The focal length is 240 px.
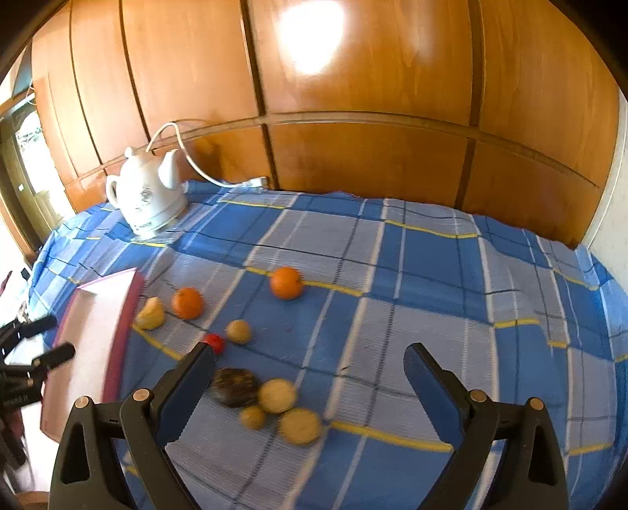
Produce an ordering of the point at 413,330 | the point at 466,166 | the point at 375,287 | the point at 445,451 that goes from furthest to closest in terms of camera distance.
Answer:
1. the point at 466,166
2. the point at 375,287
3. the point at 413,330
4. the point at 445,451

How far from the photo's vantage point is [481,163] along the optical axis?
31.6 cm

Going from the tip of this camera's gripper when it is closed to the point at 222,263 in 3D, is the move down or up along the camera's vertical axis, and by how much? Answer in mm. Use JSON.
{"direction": "up", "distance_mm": 52}

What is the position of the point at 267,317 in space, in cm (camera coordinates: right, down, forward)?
(-4.9, 5.1, 28.0)

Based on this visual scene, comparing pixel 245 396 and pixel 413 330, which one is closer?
pixel 245 396

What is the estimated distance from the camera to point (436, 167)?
1.185 ft

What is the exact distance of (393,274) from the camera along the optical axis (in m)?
0.302

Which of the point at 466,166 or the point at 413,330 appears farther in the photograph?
the point at 466,166

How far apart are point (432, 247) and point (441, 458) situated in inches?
11.22

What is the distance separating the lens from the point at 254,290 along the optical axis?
31.0cm

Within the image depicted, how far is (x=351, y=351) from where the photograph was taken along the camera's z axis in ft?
0.785

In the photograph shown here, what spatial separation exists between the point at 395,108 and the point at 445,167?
0.455 ft

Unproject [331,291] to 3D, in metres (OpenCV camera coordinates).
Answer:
(0.028, 0.021, 0.295)

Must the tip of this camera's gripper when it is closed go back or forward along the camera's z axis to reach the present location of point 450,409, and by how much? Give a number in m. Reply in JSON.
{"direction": "back", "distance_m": 0.068}

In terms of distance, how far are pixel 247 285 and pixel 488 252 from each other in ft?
1.176

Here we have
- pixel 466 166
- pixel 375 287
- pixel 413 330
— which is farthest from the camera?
pixel 466 166

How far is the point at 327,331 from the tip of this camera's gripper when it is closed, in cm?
13.3

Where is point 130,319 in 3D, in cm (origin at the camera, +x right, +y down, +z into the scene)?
(-25.5, 6.5, 27.2)

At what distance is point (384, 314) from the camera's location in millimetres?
265

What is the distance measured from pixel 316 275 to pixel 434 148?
306mm

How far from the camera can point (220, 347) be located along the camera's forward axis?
9.45 inches

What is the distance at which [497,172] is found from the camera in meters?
0.311

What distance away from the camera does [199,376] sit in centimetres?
8.8

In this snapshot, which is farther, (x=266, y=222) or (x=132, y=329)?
(x=266, y=222)

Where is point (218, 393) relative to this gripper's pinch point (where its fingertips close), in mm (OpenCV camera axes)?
(-84, 72, 61)

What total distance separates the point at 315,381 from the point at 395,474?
0.400 ft

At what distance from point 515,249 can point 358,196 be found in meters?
0.326
